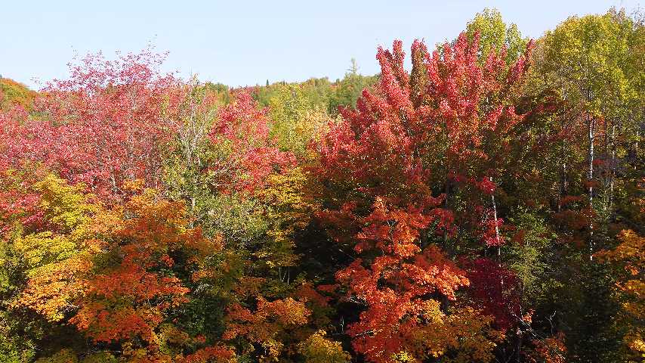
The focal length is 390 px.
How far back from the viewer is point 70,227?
20.6 metres

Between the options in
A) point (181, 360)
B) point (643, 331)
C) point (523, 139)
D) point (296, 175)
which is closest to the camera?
point (643, 331)

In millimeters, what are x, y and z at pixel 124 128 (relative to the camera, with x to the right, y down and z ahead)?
(-13983, -3716, 27438)

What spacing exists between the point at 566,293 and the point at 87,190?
2910 centimetres

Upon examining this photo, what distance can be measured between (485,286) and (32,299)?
22676 mm

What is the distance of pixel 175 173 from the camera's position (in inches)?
875

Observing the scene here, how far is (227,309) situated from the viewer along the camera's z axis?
70.2 feet

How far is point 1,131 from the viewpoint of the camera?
31.5m

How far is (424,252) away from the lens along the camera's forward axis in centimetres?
1936

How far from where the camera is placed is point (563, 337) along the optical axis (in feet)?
64.0

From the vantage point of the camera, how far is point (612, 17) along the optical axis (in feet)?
87.3

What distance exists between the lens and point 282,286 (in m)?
24.6

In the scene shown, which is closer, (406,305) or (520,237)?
(406,305)

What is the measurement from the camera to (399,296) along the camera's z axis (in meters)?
18.3

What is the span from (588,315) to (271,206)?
19.2m

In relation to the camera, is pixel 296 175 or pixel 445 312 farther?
pixel 296 175

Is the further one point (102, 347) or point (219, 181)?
point (219, 181)

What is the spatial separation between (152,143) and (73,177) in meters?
5.70

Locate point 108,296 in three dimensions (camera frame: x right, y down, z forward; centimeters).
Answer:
(-982, 528, 1778)

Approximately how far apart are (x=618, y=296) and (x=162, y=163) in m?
25.9

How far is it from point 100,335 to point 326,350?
10.2 m

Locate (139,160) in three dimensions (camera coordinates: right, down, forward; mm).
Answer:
(-13381, -1517, 28312)

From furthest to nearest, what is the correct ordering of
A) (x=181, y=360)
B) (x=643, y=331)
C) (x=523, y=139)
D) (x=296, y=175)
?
(x=296, y=175)
(x=523, y=139)
(x=181, y=360)
(x=643, y=331)
